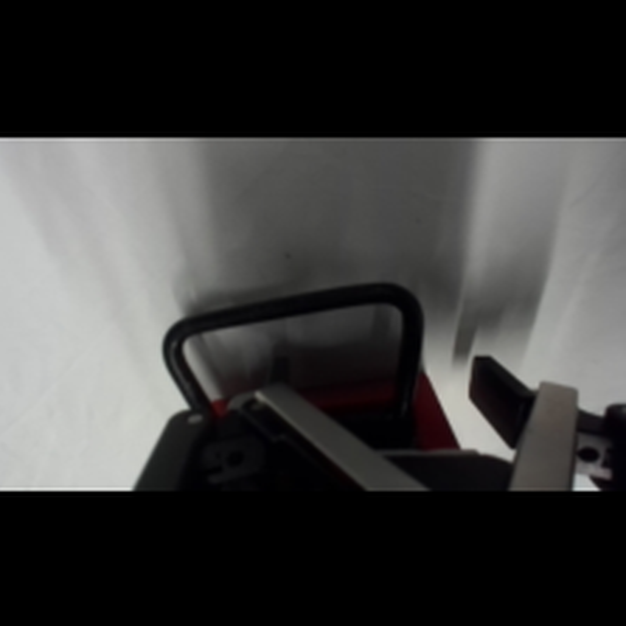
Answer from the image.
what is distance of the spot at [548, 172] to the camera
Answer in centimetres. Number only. 13.0
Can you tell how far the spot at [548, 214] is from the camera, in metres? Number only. 0.137
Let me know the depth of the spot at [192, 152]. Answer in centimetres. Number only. 12.9
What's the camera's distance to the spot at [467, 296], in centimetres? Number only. 15.4
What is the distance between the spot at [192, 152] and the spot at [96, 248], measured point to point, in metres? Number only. 0.061
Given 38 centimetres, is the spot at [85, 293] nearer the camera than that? Yes
